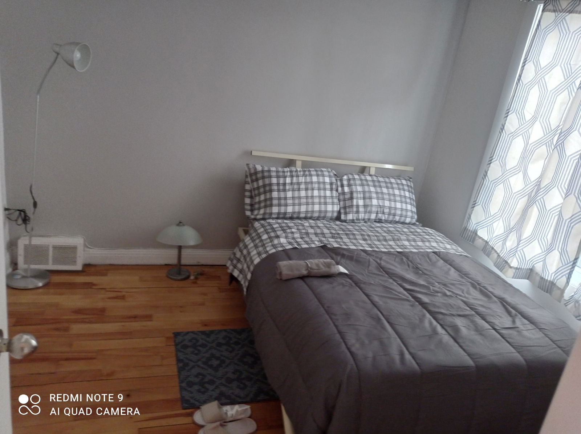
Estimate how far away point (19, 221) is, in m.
2.862
